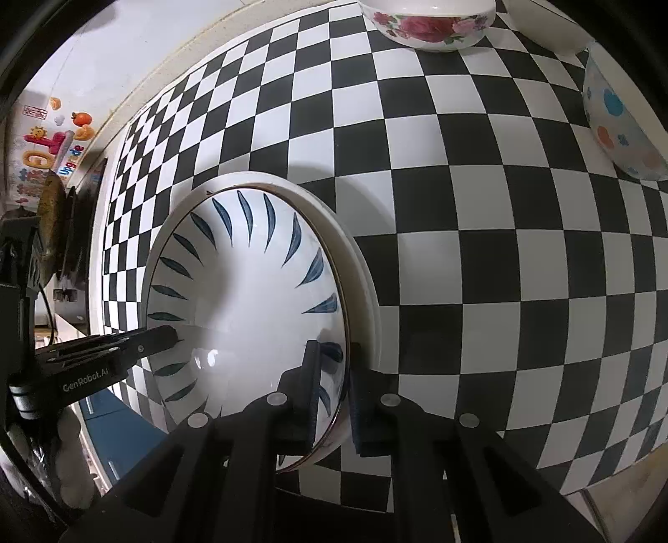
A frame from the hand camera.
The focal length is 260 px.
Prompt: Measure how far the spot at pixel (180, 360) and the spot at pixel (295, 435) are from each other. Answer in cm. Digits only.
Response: 17.3

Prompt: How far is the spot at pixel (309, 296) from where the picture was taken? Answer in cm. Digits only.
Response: 14.6

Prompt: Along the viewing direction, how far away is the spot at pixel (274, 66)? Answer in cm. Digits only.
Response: 20.2

